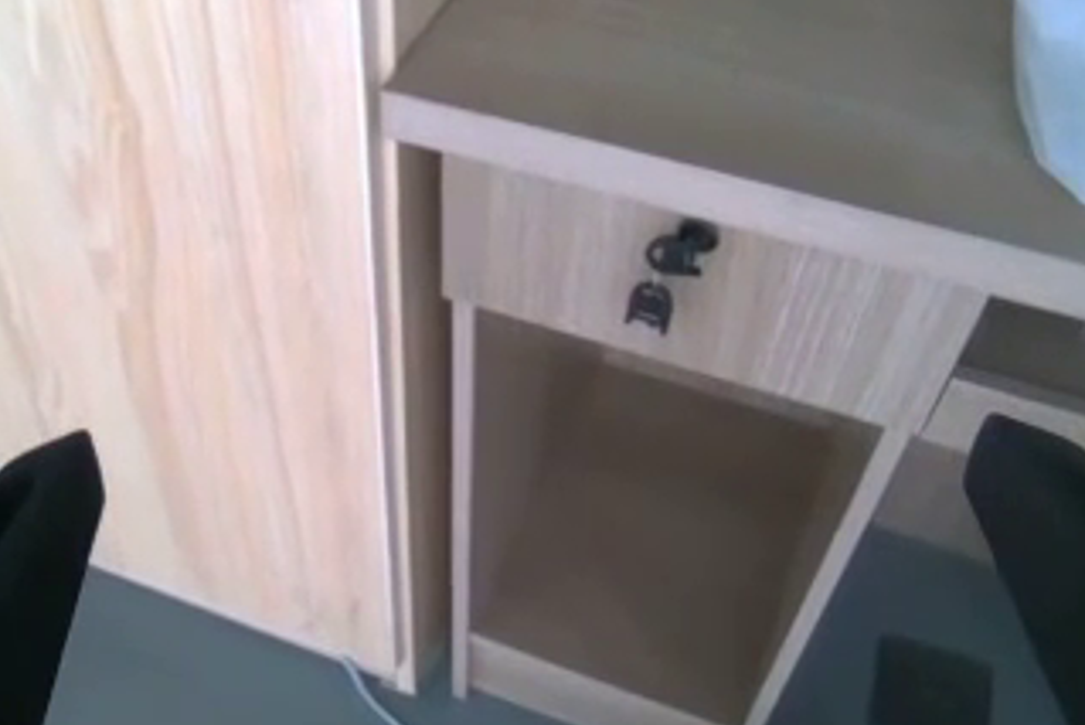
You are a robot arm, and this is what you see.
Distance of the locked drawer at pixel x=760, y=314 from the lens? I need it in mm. About 621 mm
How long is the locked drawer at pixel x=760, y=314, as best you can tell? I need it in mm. About 287 mm
